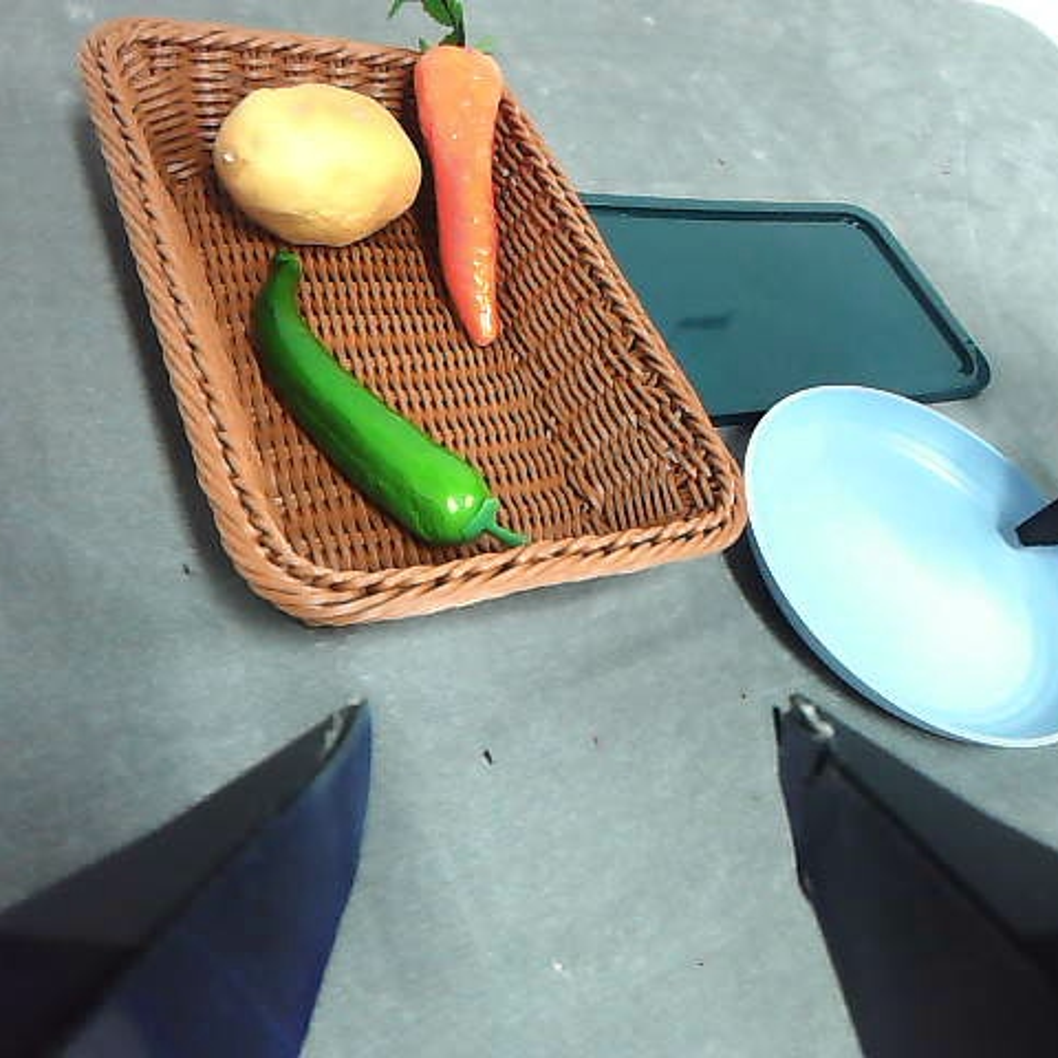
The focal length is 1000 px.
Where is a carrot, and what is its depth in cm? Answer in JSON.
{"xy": [457, 78], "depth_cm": 45.1}
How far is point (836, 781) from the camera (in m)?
0.107
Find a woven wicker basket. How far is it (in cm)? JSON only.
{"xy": [578, 417], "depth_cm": 43.0}
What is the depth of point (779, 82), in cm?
75.7
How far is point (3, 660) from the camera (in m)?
0.310
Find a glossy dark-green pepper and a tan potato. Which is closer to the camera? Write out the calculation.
Glossy dark-green pepper: pixel (426, 486), depth ≈ 35.2 cm
Tan potato: pixel (314, 159), depth ≈ 40.0 cm
Comparison: 35.2 < 40.0
Closer to the camera: glossy dark-green pepper
